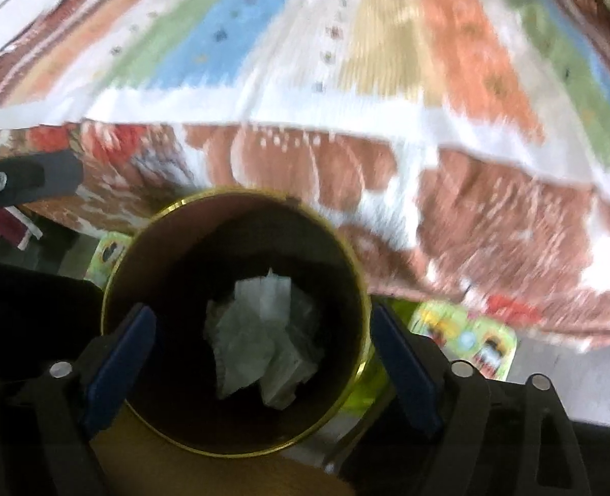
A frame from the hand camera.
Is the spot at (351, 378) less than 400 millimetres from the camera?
yes
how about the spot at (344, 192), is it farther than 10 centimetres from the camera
yes
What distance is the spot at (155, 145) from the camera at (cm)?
I'd say 27.8 centimetres.
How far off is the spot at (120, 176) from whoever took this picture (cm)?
It's 32.5 centimetres away.
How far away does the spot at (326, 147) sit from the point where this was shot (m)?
0.247 metres from the camera.
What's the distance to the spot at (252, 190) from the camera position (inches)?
That's 11.1 inches.
